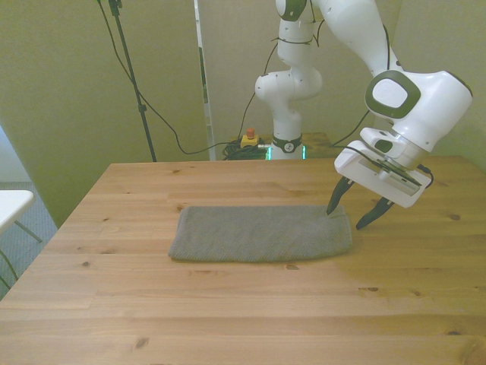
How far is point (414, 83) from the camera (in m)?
0.561
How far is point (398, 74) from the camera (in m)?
0.576
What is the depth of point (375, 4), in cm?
65.3
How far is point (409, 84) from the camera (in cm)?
55.9
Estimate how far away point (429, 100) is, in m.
0.542
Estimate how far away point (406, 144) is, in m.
0.565
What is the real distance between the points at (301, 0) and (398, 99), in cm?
38.1
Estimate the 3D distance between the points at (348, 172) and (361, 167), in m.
0.026
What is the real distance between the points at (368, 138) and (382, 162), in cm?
6.3
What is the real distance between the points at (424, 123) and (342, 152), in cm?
15.1
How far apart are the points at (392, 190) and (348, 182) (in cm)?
9.5
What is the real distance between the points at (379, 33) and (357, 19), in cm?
6.7
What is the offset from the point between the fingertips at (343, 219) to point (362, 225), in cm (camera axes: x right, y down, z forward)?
4.1, 1.3, -0.8
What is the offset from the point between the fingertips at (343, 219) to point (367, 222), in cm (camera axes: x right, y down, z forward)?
5.1, 0.5, -1.2
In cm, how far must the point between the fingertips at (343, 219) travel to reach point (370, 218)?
5.7
